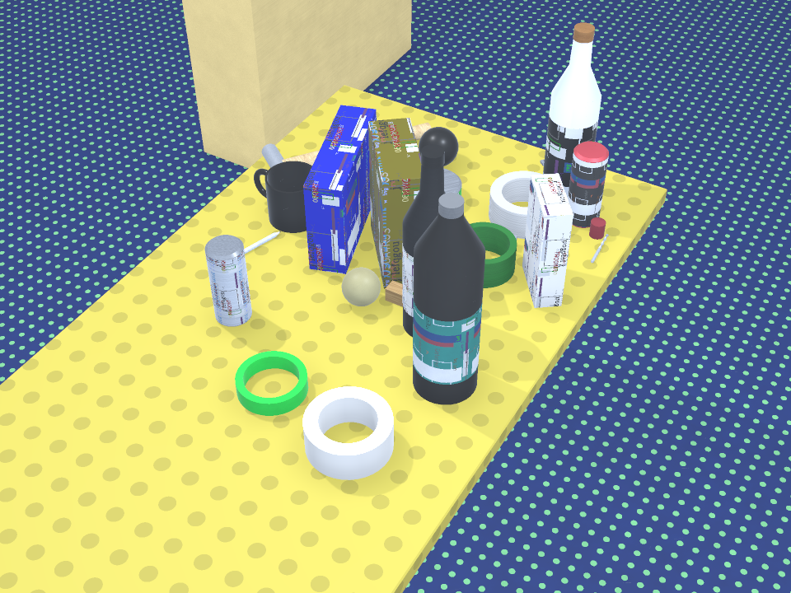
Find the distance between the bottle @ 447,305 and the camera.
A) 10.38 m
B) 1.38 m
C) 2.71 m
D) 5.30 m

B) 1.38 m

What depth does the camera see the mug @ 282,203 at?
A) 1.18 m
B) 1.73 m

B) 1.73 m

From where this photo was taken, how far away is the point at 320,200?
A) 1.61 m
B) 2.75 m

A) 1.61 m

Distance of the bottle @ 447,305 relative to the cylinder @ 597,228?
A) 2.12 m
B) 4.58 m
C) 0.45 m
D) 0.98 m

C) 0.45 m

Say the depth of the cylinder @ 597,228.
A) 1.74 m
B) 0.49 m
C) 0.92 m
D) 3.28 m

A) 1.74 m

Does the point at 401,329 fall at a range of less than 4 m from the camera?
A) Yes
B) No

A) Yes

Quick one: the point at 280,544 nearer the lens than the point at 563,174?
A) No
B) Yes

B) Yes

